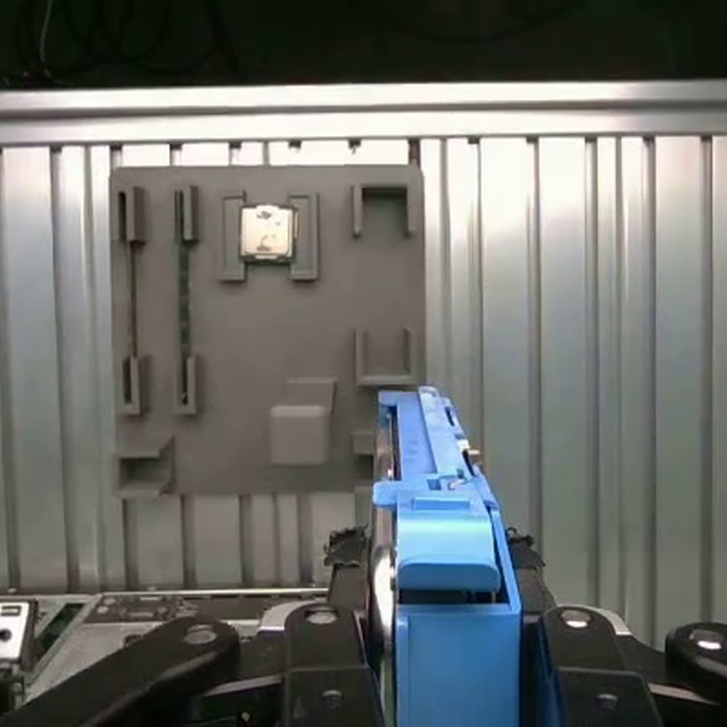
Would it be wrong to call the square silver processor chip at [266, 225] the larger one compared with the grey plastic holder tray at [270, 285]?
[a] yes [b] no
a
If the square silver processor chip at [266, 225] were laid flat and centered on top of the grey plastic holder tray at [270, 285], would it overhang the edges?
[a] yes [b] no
b
